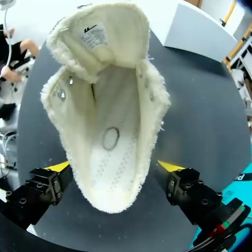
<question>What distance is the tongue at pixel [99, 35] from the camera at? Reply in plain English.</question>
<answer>Estimated at 8.3 centimeters.</answer>
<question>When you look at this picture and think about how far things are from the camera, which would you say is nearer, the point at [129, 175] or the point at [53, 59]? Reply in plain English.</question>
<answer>The point at [129, 175], it seems.</answer>
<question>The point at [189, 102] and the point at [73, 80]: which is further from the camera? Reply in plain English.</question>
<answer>It would be the point at [189, 102].</answer>
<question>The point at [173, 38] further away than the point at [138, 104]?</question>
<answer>yep</answer>
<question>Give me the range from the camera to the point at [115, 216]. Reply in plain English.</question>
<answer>Looks like 13.2 centimeters.</answer>
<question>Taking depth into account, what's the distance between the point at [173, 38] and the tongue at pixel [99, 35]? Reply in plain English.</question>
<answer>Roughly 23.5 centimeters in a straight line.</answer>
